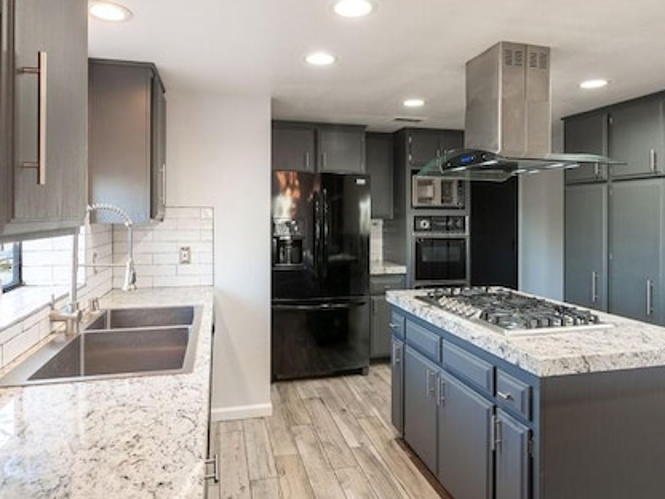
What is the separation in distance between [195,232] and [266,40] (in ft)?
5.03

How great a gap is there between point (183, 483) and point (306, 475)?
189 centimetres

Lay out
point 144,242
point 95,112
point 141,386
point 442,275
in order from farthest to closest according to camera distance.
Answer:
point 442,275 > point 144,242 > point 95,112 > point 141,386

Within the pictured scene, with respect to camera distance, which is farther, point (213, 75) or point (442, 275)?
point (442, 275)

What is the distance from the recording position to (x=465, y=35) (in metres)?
2.08

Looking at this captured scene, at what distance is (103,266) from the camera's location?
282 cm

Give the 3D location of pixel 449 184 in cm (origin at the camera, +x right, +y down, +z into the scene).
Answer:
(115, -65, 450)

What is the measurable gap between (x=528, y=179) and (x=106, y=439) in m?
4.94

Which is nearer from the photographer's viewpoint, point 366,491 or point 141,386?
point 141,386

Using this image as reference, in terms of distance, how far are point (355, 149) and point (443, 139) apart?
0.93m

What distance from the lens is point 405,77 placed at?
9.07 feet

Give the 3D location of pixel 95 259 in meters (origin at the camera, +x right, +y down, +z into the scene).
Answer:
(-1.34, 0.05, 2.61)

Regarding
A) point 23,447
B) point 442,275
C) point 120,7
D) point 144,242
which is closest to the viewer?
point 23,447

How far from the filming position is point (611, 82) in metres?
2.84

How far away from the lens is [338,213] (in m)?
3.96

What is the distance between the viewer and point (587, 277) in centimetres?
370

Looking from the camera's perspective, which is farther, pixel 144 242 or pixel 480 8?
pixel 144 242

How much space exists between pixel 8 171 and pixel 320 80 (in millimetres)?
2341

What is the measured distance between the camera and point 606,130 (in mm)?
3467

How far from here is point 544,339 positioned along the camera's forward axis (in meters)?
1.86

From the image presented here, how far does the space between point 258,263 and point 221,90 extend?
4.00 feet

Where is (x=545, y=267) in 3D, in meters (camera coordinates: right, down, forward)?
(2.20, 0.17, 4.80)

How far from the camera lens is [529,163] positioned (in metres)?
2.39
